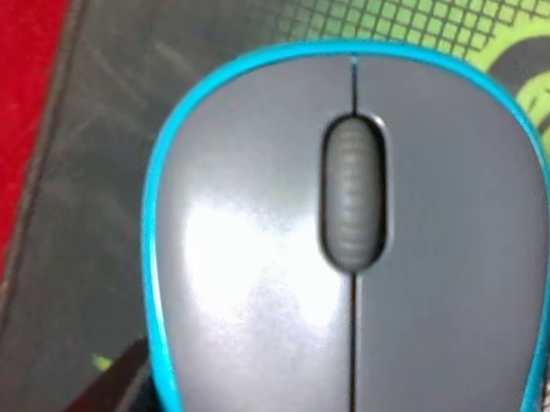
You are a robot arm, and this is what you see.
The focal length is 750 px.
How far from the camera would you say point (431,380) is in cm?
9.8
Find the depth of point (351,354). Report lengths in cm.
9.8
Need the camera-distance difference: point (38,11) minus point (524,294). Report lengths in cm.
8.0
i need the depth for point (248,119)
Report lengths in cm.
10.5
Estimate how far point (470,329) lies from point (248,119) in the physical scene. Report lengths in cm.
4.2
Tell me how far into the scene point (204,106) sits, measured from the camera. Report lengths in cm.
10.8
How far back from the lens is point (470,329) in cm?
9.9
